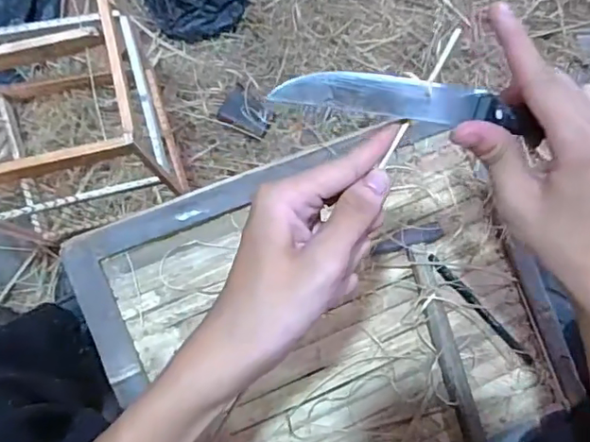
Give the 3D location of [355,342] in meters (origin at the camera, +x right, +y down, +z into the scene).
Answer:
(0.057, 0.114, 0.496)

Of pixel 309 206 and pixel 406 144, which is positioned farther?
pixel 406 144

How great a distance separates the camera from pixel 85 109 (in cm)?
86.2

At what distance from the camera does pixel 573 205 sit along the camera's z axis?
0.291 metres

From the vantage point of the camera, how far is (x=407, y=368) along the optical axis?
19.20 inches

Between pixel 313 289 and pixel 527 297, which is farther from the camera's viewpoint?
pixel 527 297

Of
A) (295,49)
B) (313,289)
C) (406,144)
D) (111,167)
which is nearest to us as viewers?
(313,289)

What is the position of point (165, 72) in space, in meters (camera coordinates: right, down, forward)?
(-0.200, -0.232, 0.927)

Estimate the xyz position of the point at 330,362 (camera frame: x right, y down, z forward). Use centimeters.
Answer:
(3.4, 13.1, 48.8)

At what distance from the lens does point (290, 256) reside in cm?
26.7

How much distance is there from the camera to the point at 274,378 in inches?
19.12

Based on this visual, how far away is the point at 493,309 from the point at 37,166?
444 millimetres

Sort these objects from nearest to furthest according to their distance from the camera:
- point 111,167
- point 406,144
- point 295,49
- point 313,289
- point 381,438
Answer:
point 313,289 → point 381,438 → point 406,144 → point 111,167 → point 295,49

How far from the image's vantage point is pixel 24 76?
863mm

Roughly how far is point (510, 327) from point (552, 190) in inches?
9.82

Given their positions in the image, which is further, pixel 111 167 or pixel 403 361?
pixel 111 167

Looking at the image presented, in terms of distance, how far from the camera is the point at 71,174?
2.801 feet

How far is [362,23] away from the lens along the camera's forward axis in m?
0.948

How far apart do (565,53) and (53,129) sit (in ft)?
2.817

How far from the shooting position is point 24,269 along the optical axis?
2.670 ft

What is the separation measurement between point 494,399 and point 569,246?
0.794ft

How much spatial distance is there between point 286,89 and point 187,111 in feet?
2.198

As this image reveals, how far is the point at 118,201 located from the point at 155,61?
0.238m
